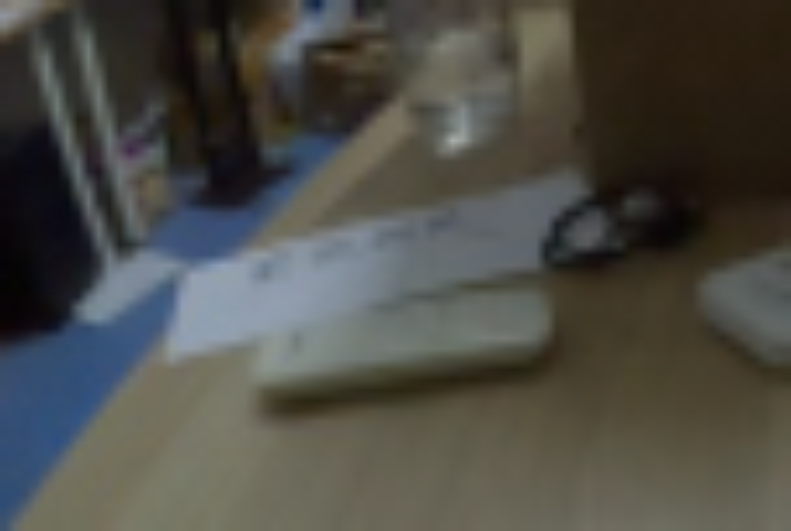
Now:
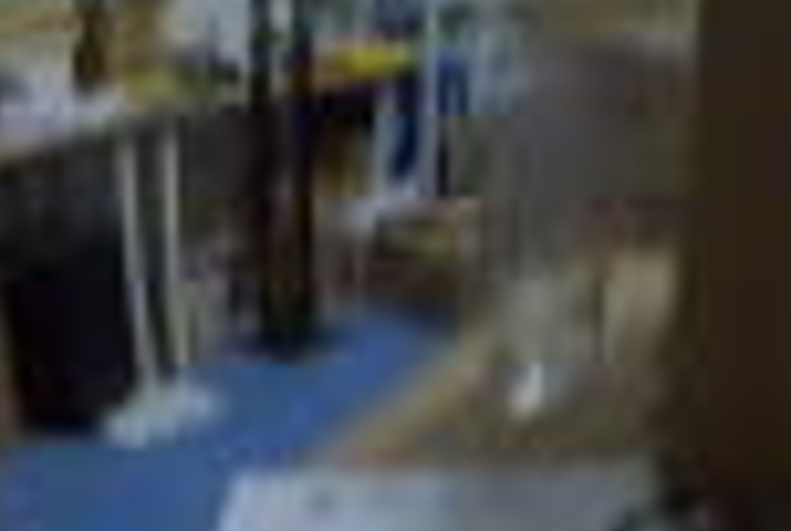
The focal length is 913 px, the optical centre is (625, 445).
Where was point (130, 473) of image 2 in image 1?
[106, 346]
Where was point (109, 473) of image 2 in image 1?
[86, 353]
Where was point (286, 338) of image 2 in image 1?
[234, 184]
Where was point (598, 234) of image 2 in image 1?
out of view
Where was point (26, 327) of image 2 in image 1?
out of view
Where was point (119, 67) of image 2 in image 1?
out of view
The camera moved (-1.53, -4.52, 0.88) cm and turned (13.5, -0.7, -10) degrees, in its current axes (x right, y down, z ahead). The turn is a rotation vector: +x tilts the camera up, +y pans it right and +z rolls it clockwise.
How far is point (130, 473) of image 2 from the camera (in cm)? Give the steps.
Same point in image 1: (106, 346)
Lens distortion: too large to triangulate
Estimated depth ~ 184.5 cm
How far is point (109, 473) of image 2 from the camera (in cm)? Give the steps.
Same point in image 1: (86, 353)
Lens distortion: too large to triangulate
Estimated depth ~ 183.5 cm
